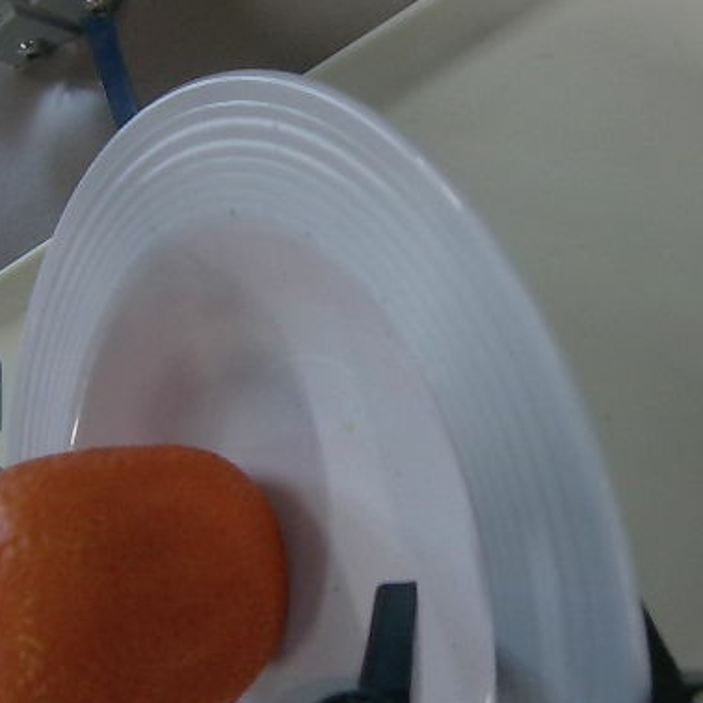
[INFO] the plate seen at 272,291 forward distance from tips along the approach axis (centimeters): 1.7
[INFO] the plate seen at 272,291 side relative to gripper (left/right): left
